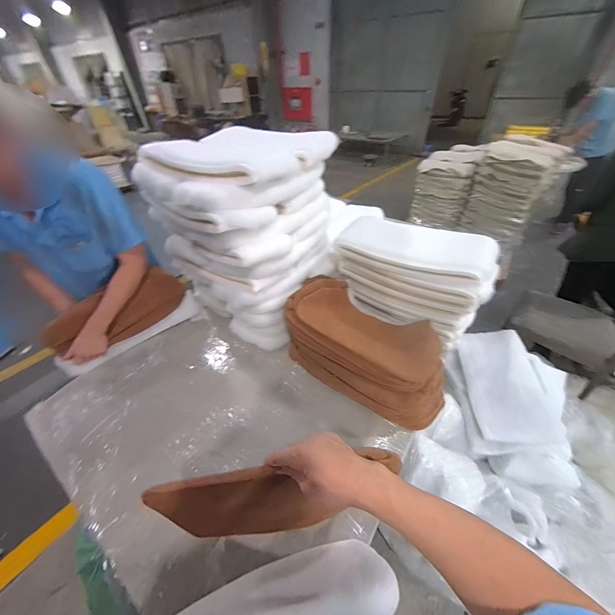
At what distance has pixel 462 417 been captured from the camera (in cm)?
112.3

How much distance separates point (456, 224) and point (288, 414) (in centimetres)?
234.5

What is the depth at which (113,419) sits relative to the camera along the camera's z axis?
0.798 metres

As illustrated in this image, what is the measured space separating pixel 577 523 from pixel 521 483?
0.165m

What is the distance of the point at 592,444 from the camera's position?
1162mm

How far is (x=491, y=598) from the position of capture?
0.874ft

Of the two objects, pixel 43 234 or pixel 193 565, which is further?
pixel 43 234

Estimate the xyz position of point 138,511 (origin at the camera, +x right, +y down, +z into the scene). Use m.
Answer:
(-0.388, 0.469, 0.623)

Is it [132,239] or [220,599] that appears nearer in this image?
[220,599]

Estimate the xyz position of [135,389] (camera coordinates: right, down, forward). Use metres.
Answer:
(-0.560, 0.266, 0.887)

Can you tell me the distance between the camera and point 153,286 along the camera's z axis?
977 millimetres

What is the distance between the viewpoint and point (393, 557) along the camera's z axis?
3.708 feet

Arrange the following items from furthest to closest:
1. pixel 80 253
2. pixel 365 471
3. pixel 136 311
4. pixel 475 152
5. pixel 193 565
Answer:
pixel 475 152 > pixel 136 311 > pixel 80 253 > pixel 193 565 > pixel 365 471

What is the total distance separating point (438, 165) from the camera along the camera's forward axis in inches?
93.94

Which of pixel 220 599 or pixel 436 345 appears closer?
pixel 220 599

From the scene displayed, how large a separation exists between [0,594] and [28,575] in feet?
0.269

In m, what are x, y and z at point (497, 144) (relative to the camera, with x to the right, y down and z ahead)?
(1.523, -1.308, 2.182)

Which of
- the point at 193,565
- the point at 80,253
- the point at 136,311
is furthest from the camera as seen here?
the point at 136,311

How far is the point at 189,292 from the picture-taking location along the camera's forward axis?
108.2 cm

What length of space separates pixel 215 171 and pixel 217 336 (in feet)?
2.009

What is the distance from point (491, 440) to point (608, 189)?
4.547 feet

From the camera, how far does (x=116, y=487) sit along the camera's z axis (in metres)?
0.660

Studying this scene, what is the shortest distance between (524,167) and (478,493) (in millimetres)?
2151
